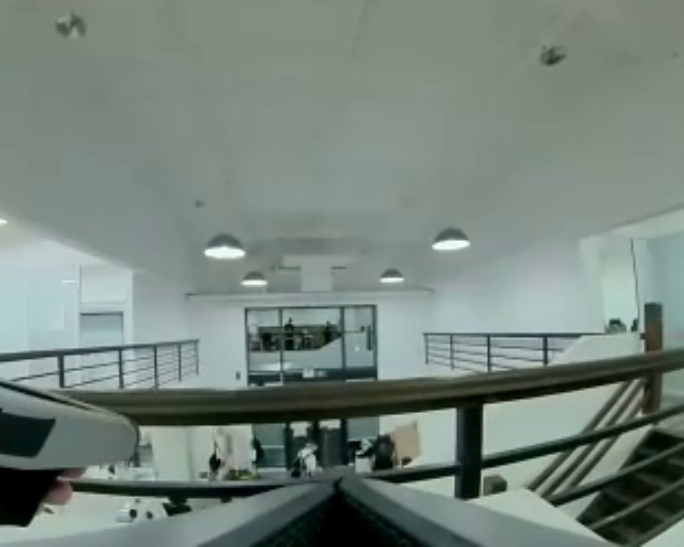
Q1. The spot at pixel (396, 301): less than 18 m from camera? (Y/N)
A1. Y.

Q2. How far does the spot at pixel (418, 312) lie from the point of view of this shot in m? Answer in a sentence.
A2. I'd estimate 9.06 m.

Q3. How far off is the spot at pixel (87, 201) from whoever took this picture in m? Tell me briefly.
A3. About 3.43 m from the camera.

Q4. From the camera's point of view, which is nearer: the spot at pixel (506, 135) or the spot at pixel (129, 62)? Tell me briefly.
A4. Closer: the spot at pixel (129, 62)

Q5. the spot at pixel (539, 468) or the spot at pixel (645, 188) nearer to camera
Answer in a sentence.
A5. The spot at pixel (539, 468) is nearer the lens.

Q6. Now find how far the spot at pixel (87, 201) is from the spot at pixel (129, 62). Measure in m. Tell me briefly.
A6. Looks like 1.74 m.

